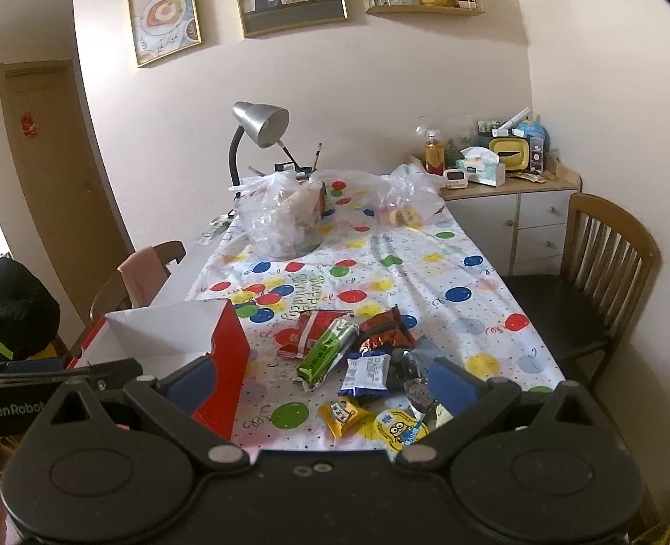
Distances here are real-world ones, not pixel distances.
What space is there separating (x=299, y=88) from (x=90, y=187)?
7.199 ft

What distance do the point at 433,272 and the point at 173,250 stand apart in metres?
0.861

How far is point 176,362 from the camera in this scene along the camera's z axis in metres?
0.530

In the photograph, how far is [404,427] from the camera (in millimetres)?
362

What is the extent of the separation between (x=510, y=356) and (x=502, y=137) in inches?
37.20

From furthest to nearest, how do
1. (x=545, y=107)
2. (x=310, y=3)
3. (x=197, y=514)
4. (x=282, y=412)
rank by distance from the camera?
1. (x=545, y=107)
2. (x=310, y=3)
3. (x=282, y=412)
4. (x=197, y=514)

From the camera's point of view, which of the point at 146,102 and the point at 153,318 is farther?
the point at 146,102

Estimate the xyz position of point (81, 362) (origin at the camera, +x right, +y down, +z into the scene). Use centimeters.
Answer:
(-42.7, 14.9, 41.7)

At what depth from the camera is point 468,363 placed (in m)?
0.440

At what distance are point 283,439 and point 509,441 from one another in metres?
0.386

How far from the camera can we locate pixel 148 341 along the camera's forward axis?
0.537 m

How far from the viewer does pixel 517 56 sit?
99.2 centimetres

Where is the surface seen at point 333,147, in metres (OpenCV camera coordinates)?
(-0.004, -0.472, 1.185)

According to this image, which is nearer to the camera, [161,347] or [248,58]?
[161,347]

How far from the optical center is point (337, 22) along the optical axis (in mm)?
946

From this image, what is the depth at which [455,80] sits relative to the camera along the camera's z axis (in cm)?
106.1

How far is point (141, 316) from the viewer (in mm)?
513

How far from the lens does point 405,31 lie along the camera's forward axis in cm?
96.9

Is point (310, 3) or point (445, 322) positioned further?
point (310, 3)

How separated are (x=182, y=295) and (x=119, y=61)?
106.5 cm

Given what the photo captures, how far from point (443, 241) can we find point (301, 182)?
37.8 cm

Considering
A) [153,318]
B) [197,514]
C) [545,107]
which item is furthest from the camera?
[545,107]

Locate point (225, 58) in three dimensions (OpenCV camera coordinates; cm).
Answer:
(-39.6, -79.7, 98.2)
